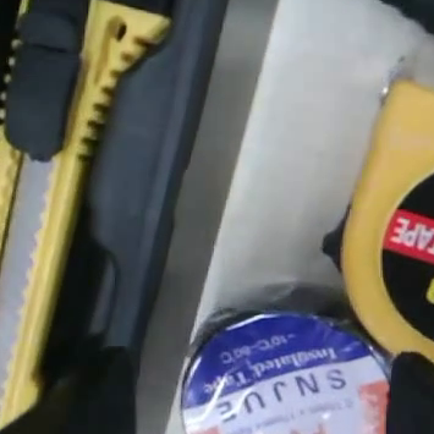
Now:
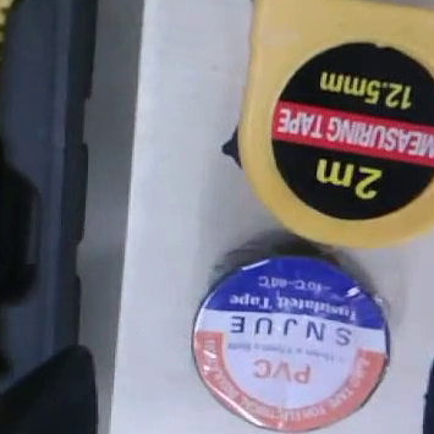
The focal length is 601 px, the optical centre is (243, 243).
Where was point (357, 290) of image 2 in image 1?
out of view
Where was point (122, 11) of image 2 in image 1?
[233, 84]
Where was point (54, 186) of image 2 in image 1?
[138, 266]
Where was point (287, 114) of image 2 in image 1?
[404, 224]
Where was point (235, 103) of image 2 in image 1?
[338, 194]
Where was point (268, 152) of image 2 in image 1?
[376, 261]
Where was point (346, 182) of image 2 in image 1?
out of view
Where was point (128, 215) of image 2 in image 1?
[203, 295]
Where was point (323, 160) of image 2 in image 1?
out of view
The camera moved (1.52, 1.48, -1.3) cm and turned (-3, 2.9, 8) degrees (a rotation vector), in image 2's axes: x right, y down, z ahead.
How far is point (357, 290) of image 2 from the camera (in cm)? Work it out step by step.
Same point in image 1: out of view, so can't triangulate
Depth by eye ≈ 15.2 cm
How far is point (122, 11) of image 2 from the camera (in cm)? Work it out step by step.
Same point in image 1: (233, 84)
Lens distortion: small
Corrected for the turn = (233, 84) rotated by (3, -2.9, -8) degrees = (178, 55)
Parallax in x = 178 - 122 = 56 px
Pixels from centre = 178 - 243 = -65 px
Depth = (focal length · move right - pixels from centre · move ahead) / parallax = (601 · 1.52 - (-65) · (-1.3)) / 56 = (913.52 - 84.5) / 56 = 829.02 / 56 = 14.8 cm
